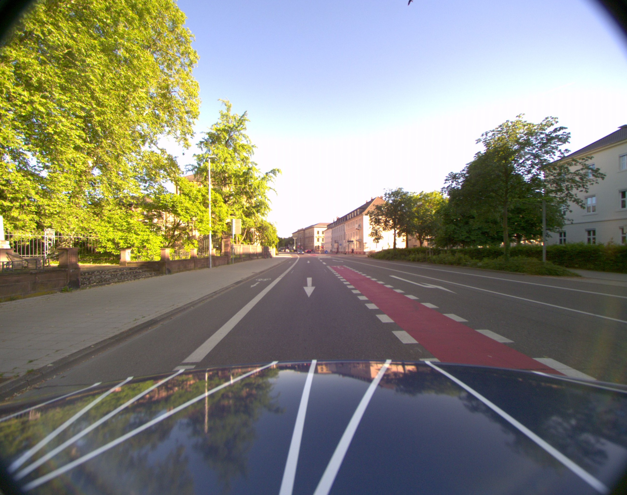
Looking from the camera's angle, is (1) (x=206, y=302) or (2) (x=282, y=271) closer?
(1) (x=206, y=302)

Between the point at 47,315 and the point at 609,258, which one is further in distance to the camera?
the point at 609,258

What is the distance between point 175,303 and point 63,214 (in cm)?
2381

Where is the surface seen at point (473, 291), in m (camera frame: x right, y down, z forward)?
(5.78, 1.52, 8.00)

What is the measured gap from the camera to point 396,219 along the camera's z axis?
104 feet

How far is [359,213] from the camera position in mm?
66701

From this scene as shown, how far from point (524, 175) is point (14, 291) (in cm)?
2284

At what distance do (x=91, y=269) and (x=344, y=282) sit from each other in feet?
42.4

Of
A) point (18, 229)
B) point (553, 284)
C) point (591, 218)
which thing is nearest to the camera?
point (553, 284)

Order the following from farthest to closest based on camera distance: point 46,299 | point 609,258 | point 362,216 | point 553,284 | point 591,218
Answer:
point 362,216
point 591,218
point 609,258
point 553,284
point 46,299

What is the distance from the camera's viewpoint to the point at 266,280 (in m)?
12.0

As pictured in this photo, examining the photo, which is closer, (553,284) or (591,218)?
(553,284)

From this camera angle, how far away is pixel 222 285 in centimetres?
1004

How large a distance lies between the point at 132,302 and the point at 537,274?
1922 centimetres

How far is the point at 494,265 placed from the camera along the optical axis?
15272 mm

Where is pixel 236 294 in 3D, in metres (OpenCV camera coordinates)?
(-2.98, 1.68, 8.38)

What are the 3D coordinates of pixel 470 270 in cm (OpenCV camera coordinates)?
(1181, 156, 1667)

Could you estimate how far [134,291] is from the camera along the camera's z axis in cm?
822

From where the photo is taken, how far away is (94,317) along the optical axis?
528 centimetres

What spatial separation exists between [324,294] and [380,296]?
6.38ft

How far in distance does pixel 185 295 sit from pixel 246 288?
7.83 feet

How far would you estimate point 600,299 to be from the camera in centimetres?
692

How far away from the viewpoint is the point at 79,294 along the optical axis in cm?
755
